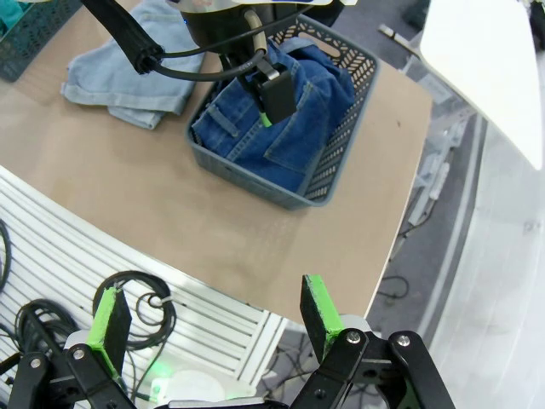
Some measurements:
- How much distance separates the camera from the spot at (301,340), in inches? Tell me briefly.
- Along the camera's viewing axis, the spot at (301,340) is 56.1 inches out.
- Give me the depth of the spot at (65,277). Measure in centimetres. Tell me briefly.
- The camera sees the spot at (65,277) at a depth of 56.4 centimetres.
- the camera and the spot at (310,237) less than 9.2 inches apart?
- no
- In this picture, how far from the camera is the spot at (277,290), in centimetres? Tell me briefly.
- The spot at (277,290) lies at roughly 51.5 centimetres from the camera.
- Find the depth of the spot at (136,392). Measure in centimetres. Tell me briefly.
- Looking through the camera, the spot at (136,392) is about 54.6 centimetres away.
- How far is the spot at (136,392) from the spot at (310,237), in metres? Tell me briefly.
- The straight-line distance between the spot at (136,392) and the spot at (310,237) is 0.504 metres.
